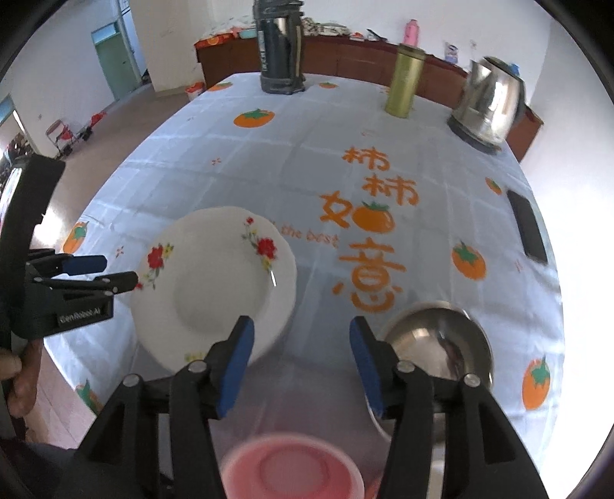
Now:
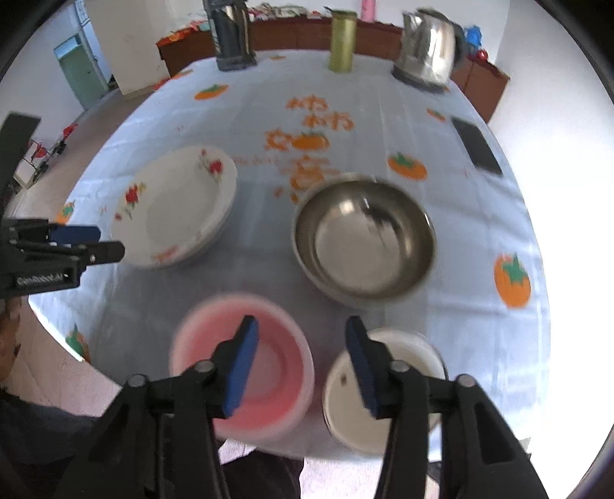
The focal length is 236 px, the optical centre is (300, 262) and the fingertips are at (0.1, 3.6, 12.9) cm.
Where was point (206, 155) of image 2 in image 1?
[253, 225]
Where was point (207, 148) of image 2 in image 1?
[254, 217]
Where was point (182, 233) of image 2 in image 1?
[223, 328]
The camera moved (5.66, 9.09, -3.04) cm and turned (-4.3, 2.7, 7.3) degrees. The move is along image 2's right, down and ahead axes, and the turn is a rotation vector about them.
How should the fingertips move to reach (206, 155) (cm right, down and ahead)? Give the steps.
Match in image 1: (253, 225)
Lens distortion: too large to triangulate
Depth by eye ≈ 26.6 cm
Right of the camera ≈ -12.2 cm
Down from the camera ≈ -14.0 cm
From the fingertips = (right, down, depth) − fingertips = (-12.2, -14.0, 26.6) − (0.1, 3.6, 12.9) = (-12.3, -17.6, 13.7) cm
Is that point where the fingertips would close? no
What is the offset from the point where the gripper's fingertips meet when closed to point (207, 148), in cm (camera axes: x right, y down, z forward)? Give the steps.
Match in image 1: (254, 217)
Lens distortion: too large to triangulate
Depth by eye ≈ 26.5 cm
Right of the camera ≈ -12.2 cm
Down from the camera ≈ -14.9 cm
From the fingertips = (right, down, depth) − fingertips = (-12.2, -14.9, 26.5) − (0.1, 3.6, 12.9) = (-12.3, -18.5, 13.6) cm
Is that point where the fingertips would close? no
